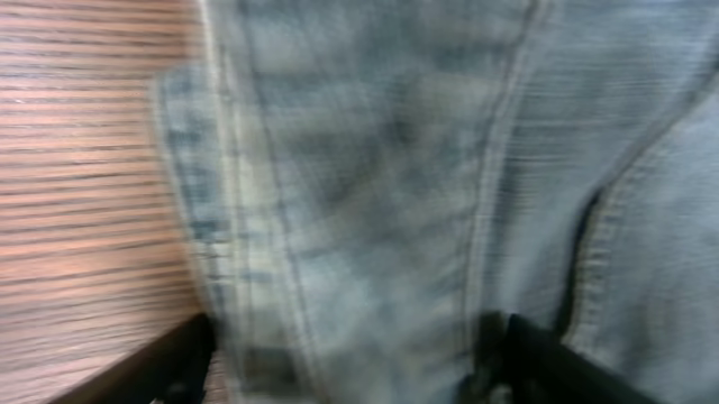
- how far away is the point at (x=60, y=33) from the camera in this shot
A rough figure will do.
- The point at (x=60, y=33) sits about 3 in away.
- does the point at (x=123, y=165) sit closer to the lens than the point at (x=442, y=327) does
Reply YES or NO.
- YES.
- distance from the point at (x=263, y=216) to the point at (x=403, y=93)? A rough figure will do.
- Estimated: 2 in.
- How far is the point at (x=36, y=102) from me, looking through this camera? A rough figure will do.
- It's 3 in away.
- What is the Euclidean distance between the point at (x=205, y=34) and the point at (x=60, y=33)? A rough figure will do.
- Close to 1 in.
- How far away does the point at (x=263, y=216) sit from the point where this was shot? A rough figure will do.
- 4 in from the camera.
